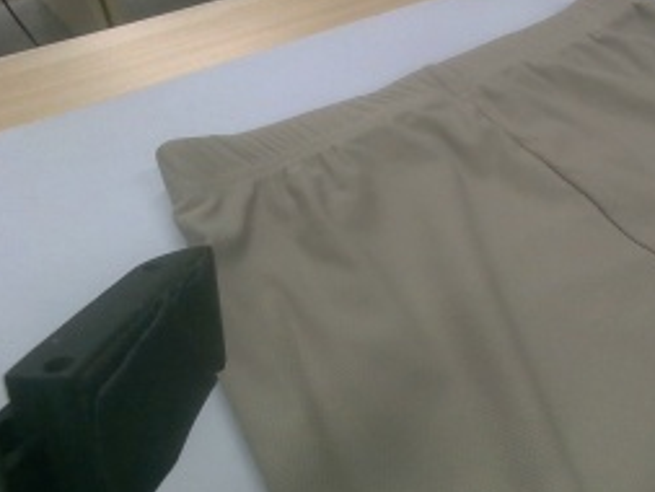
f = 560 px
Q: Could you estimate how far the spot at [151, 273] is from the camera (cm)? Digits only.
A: 9.0
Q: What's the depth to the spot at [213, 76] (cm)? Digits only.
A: 27.0
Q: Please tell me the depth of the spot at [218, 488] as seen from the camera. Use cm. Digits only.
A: 15.0
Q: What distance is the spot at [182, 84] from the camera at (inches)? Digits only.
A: 10.5
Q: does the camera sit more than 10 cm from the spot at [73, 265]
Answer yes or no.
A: Yes.
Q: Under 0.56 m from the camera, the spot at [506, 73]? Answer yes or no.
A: Yes.
